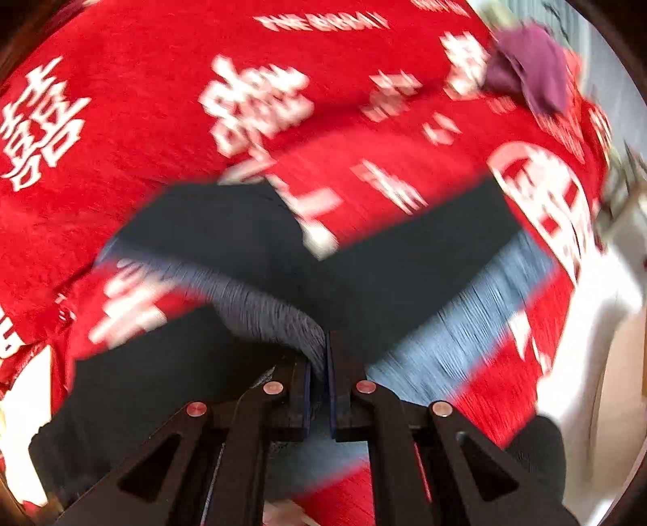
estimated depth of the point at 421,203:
27.8 cm
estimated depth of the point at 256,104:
35.0 cm
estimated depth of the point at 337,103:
42.0 cm
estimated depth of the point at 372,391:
7.2 cm
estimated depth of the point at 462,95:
50.8 cm
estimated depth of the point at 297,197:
32.6 cm
